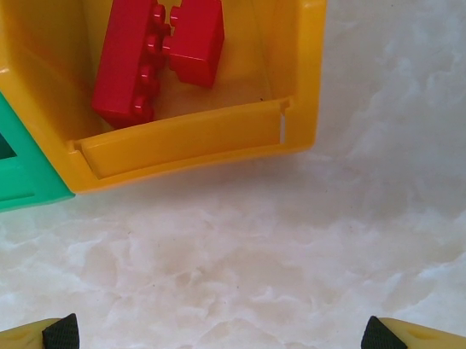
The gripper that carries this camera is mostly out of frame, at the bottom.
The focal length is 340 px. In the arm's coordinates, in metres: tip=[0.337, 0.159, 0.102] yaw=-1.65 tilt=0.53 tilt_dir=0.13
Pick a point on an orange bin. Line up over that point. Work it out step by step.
Orange bin: at (190, 140)
Where the gripper would land: (237, 284)
Error right in the picture: about -0.018 m
Error up in the picture: about 0.070 m
Picture right, in the arm's axes = (cos(yaw), sin(yaw)) = (cos(-1.65), sin(-1.65)) = (-0.079, -0.997)
Picture up, in the arm's axes = (-sin(yaw), cos(yaw)) = (0.997, -0.079)
Move = error right * picture right + error up * picture up = -0.018 * (-0.079, -0.997) + 0.070 * (0.997, -0.079) = (0.071, 0.012) m
Goal = tip + move = (0.337, 0.159) + (0.071, 0.012) = (0.408, 0.171) m
Length of the move = sqrt(0.071^2 + 0.012^2) = 0.072 m
Lined up already (within 0.02 m)? 0.072 >= 0.02, so no
